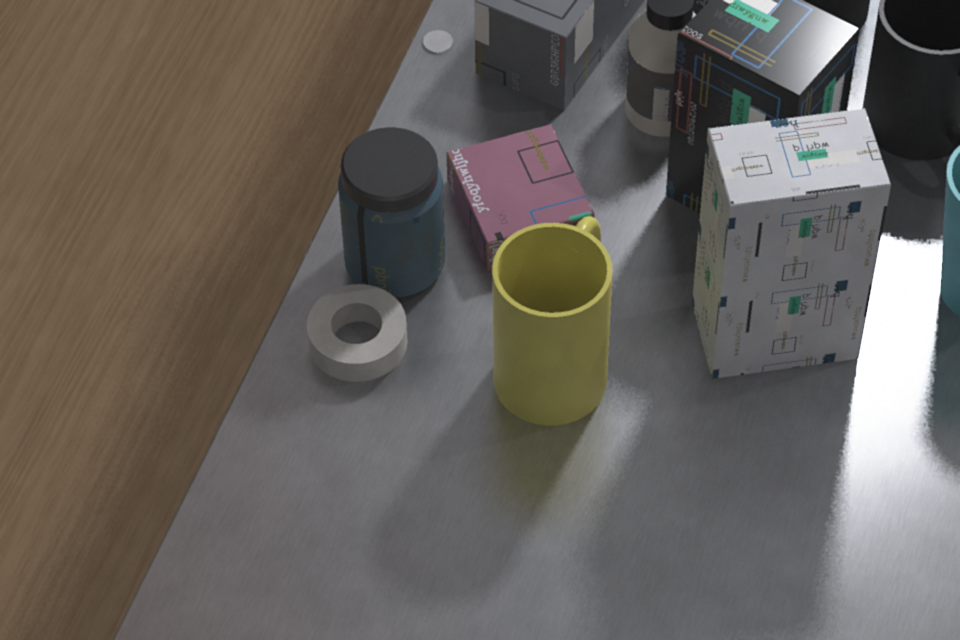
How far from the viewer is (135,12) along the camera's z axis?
2.817 metres

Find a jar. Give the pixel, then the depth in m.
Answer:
(392, 211), 1.546 m

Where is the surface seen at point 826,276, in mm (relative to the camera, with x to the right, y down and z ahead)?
(205, -26, 1510)

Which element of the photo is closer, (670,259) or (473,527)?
(473,527)

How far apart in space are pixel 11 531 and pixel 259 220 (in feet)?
1.426

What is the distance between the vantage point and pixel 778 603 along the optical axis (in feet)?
4.854

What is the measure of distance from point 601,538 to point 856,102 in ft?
1.275

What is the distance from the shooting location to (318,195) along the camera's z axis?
2.655 metres

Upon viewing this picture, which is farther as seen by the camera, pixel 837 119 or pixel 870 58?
pixel 870 58

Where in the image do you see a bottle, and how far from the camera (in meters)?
(654, 64), 1.643 meters

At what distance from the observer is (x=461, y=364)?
5.201ft

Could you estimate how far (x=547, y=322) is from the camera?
147.4 cm

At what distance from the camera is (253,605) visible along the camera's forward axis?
1482 millimetres

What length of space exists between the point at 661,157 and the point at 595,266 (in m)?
0.191

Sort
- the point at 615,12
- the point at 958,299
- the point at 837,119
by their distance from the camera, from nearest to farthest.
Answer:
the point at 837,119 → the point at 958,299 → the point at 615,12

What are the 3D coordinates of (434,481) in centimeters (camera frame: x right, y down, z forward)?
(-2.7, 9.7, 153.3)

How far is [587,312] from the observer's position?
1.476m

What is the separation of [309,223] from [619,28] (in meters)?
0.932

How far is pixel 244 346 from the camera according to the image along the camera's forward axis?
8.328ft
